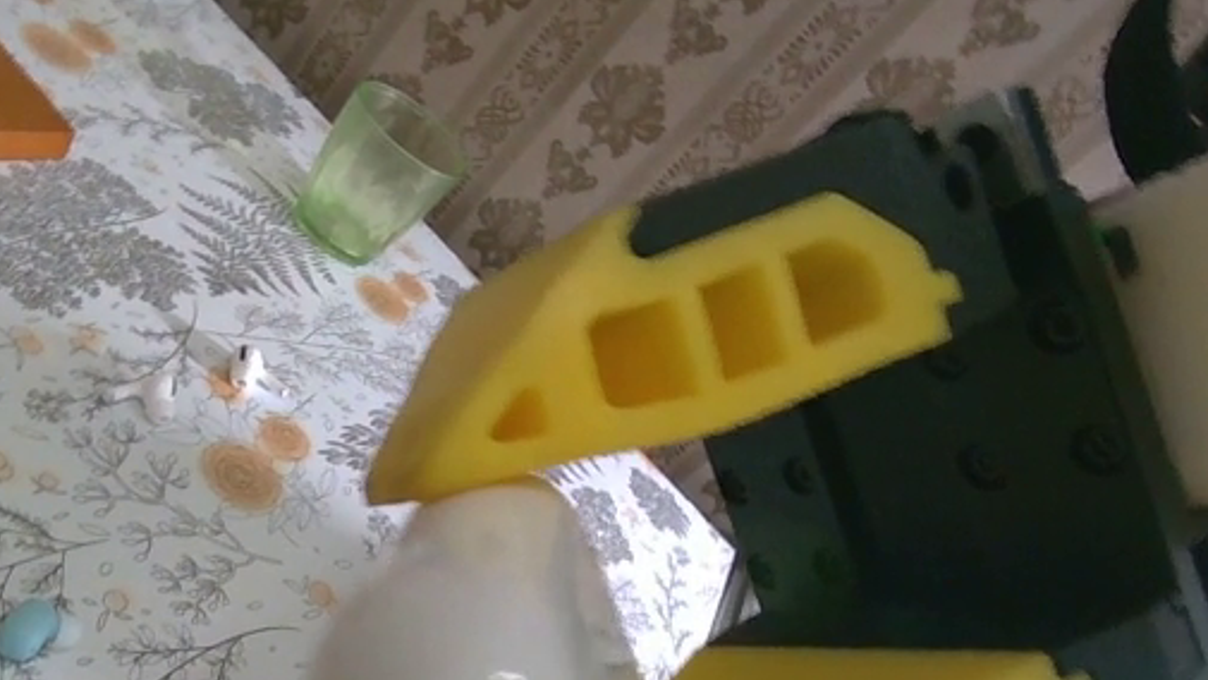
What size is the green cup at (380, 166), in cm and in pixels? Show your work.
Real span ≈ 11.3 cm
Endpoints: (318, 242), (427, 111)
Span in the image = sqrt((427 - 318)^2 + (242 - 111)^2) = 170 px
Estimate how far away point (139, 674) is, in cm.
32.9
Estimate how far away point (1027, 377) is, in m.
0.121
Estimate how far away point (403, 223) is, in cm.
58.9
